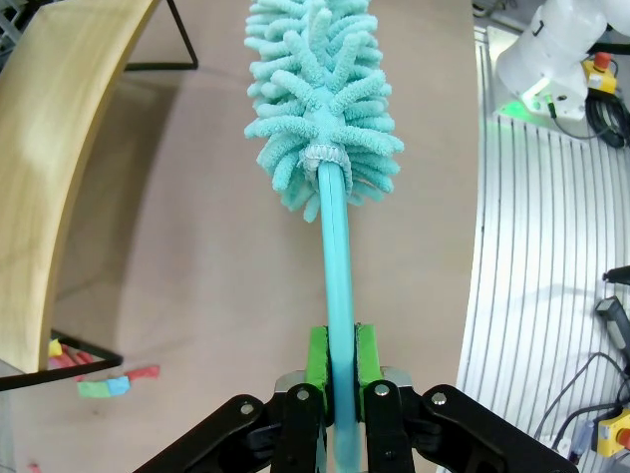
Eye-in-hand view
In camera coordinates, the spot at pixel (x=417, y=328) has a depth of 393 mm.
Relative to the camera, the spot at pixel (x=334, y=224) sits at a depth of 136 mm.
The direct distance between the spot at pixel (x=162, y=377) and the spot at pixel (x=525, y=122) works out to 742 mm.
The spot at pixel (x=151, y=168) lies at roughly 429 mm from the camera.
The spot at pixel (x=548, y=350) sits 513 mm from the camera.
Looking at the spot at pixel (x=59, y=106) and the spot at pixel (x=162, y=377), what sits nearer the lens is the spot at pixel (x=59, y=106).
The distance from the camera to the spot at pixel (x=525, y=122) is 601 mm.
